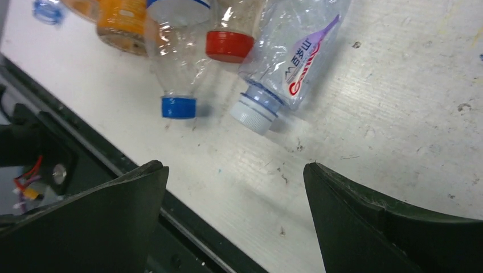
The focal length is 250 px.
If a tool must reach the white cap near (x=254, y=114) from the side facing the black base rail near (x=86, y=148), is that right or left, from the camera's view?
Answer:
left
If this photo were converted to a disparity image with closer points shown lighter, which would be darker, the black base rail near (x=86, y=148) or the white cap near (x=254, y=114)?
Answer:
the black base rail
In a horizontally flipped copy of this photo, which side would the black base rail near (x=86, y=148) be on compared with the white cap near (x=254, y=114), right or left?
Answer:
right
